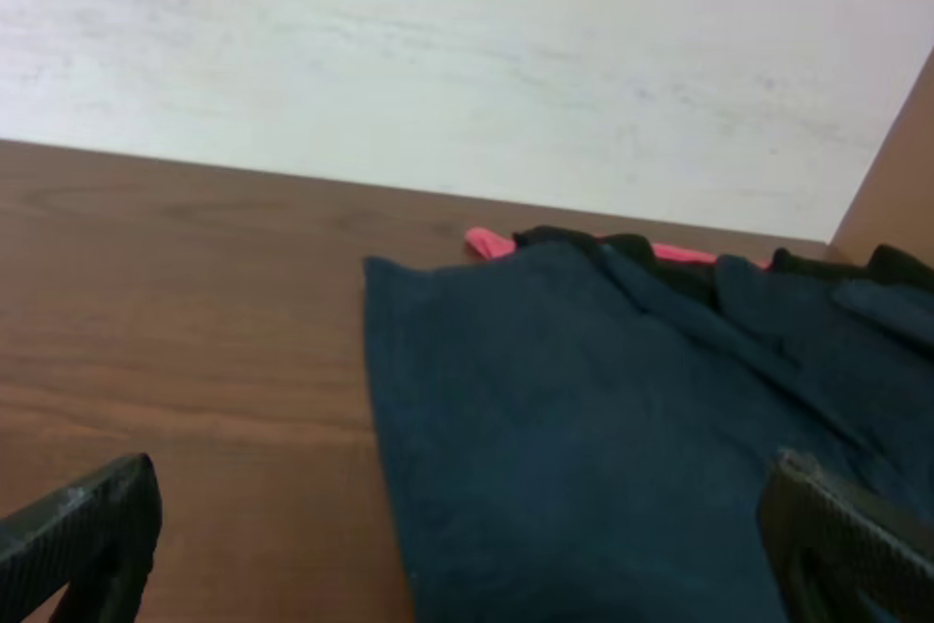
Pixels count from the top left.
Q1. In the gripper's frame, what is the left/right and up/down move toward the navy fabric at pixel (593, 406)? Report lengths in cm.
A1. right: 7.9 centimetres; down: 14.3 centimetres

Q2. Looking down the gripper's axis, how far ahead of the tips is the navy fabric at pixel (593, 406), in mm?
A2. 221 millimetres

